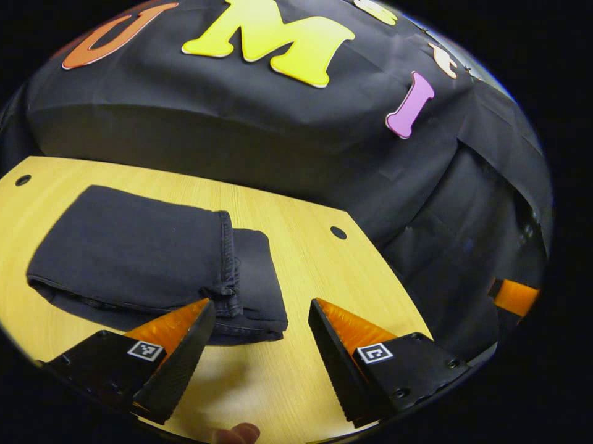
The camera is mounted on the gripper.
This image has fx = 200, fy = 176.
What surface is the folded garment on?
It is on a light wood-look tabletop.
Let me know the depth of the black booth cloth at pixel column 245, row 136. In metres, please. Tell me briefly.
0.359 m from the camera.
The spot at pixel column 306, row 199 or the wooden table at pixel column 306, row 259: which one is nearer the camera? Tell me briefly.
That's the wooden table at pixel column 306, row 259.
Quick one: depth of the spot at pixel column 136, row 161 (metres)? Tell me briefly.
Close to 0.302 m.
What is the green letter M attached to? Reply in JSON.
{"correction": "The letter M is yellow, not green", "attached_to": "black backdrop"}
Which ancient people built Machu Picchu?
Machu Picchu was built by the Inca.
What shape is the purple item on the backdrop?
It is shaped like a letter I.
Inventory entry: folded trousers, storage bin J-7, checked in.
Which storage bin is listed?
The listed storage bin is J-7.
